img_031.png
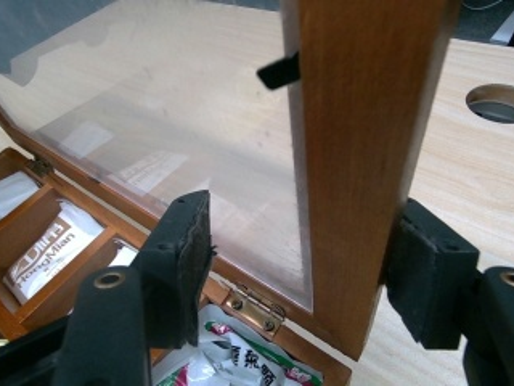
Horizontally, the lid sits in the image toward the left.
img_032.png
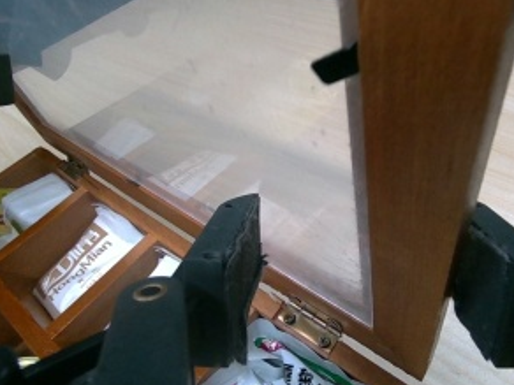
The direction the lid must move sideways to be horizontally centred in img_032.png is right.
